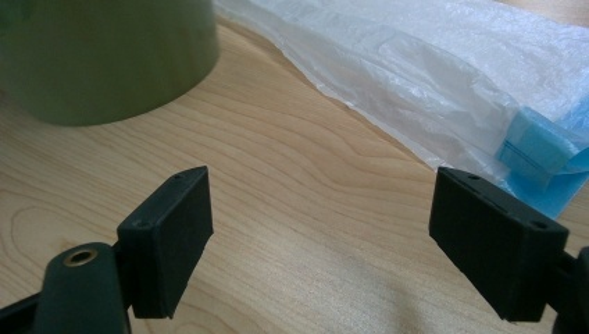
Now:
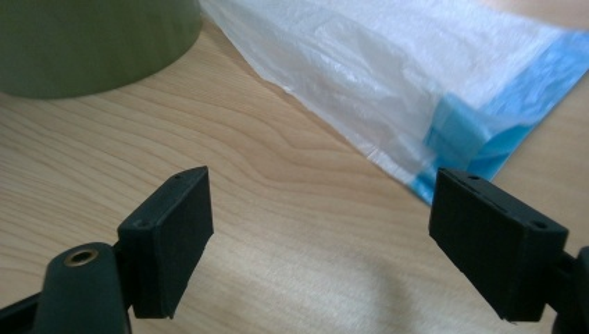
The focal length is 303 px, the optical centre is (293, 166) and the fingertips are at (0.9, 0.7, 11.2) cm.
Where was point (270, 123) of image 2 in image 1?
[335, 131]
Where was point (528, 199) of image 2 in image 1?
out of view
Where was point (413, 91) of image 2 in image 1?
[483, 105]
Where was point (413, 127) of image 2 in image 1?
[483, 141]
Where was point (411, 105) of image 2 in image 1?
[481, 119]
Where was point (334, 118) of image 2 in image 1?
[398, 132]
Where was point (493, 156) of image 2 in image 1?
[576, 172]
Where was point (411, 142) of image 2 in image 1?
[482, 156]
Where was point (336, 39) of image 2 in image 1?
[400, 56]
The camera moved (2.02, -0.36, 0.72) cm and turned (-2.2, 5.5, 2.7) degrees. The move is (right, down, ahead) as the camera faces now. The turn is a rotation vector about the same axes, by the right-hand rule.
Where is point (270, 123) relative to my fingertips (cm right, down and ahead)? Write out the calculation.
In image 1: (335, 131)
Lens distortion: small
Without the rotation = (335, 131) rotated by (2.2, -5.5, -2.7) degrees = (304, 118)
Disparity in x = 304 - 270 = 34 px
Pixels from centre = 304 - 293 = 11 px
Depth = (focal length * move right - pixels from centre * move ahead) / disparity = (303 * 2.02 - 11 * 0.72) / 34 = (612.06 - 7.92) / 34 = 604.14 / 34 = 17.8 cm
Right of the camera = (x - centre x) * depth / focal length = (270 - 293) * 17.8 / 303 = -1.4 cm
Down from the camera = (y - centre y) * depth / focal length = (123 - 166) * 17.8 / 303 = -2.5 cm
Offset = (right, down, depth) - fingertips = (-1.4, -2.5, 17.8) - (0.9, 0.7, 11.2) = (-2.3, -3.2, 6.6) cm
Would the fingertips close on that exact spot? no
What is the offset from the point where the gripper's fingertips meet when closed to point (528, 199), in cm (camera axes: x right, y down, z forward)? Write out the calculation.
In image 1: out of view, so can't triangulate
Depth by eye: about 14.4 cm
Right of the camera = (x - centre x) * depth / focal length = (528 - 293) * 14.4 / 303 = 11.2 cm
Down from the camera = (y - centre y) * depth / focal length = (199 - 166) * 14.4 / 303 = 1.6 cm
Offset = (right, down, depth) - fingertips = (11.2, 1.6, 14.4) - (0.9, 0.7, 11.2) = (10.3, 0.9, 3.2) cm
Would the fingertips close on that exact spot? no
